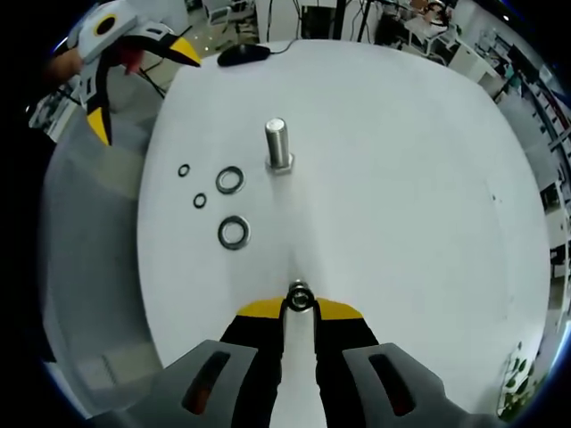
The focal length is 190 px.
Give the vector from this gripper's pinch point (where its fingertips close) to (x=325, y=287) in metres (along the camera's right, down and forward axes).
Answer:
(0.028, 0.006, 0.049)

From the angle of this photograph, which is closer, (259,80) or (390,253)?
(390,253)

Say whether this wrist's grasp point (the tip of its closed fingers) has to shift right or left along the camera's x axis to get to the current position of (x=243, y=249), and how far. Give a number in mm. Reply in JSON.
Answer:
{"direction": "left", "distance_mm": 54}

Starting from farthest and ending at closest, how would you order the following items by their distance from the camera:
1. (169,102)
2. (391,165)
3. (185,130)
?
(169,102) → (185,130) → (391,165)

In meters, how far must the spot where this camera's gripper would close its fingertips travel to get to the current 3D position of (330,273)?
0.063

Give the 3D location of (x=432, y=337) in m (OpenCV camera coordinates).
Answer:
(0.174, 0.149, 0.150)

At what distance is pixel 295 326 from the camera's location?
0.164 meters

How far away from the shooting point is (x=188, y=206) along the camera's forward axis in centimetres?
19.9

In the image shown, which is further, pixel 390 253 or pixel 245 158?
pixel 245 158

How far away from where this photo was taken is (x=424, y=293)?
0.167 metres

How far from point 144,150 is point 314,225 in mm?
310

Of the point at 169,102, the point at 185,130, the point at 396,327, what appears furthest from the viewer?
the point at 169,102

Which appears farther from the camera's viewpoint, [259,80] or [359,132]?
[259,80]

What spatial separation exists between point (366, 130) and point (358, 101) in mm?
65

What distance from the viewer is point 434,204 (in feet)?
0.640

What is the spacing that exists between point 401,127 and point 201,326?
0.375 m

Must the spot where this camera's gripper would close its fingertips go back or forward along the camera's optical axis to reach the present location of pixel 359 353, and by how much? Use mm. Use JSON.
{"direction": "back", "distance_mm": 74}

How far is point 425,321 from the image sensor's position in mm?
158

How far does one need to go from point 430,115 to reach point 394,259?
0.282 metres

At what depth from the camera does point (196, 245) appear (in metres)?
0.187

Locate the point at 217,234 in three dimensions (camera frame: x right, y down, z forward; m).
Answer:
(-0.080, 0.017, 0.190)

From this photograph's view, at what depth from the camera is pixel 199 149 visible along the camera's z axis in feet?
0.724

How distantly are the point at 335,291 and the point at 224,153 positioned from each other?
203mm

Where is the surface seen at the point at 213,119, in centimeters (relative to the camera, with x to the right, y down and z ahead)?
(-11.6, -14.5, 23.5)

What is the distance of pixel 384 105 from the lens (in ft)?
0.790

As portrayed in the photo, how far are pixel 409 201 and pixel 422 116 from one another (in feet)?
0.615

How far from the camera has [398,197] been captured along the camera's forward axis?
0.198 meters
